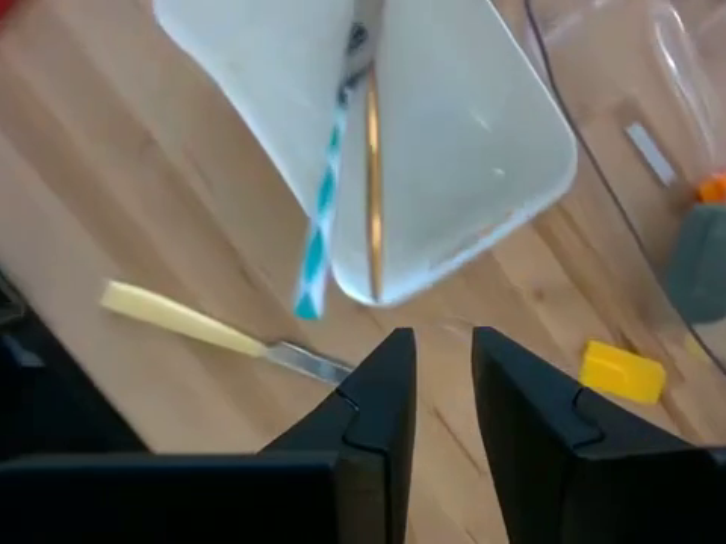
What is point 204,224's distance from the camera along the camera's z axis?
1.103ft

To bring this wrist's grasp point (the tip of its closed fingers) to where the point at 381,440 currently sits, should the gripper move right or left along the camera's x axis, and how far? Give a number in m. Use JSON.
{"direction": "left", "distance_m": 0.018}

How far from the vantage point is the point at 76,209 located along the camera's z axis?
0.343 meters

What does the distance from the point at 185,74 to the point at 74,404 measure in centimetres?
23.9

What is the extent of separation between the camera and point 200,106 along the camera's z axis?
12.82 inches

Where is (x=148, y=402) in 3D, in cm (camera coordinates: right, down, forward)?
(-14.8, 9.1, 35.8)

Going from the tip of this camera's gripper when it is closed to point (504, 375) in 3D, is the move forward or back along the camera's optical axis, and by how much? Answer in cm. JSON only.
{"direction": "back", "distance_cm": 2.5}

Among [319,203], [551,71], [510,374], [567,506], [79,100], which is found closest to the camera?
[567,506]

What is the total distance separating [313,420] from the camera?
0.222 ft

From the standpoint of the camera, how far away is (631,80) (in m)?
0.295

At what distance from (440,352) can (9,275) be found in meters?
0.297

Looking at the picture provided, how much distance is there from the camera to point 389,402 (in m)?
0.072

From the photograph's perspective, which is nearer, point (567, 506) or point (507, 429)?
point (567, 506)

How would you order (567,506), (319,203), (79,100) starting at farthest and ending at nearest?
(79,100)
(319,203)
(567,506)

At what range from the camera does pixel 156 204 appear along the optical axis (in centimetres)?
33.8

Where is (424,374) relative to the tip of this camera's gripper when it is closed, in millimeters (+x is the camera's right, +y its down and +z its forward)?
(22, 52, 228)

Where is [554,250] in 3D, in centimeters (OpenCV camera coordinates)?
(12.6, -1.4, 31.5)

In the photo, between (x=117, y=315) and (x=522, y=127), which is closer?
(x=522, y=127)

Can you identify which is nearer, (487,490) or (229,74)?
(229,74)

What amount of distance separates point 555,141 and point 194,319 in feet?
0.818

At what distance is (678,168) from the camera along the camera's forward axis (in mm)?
299

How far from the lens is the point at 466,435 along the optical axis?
1.114 ft

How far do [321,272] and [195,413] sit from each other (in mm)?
168

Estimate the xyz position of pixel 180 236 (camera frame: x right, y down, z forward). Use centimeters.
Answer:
(-12.0, -2.4, 33.9)

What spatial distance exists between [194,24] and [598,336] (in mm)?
306

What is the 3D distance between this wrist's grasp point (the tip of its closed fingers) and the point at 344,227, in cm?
17.4

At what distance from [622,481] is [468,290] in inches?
11.04
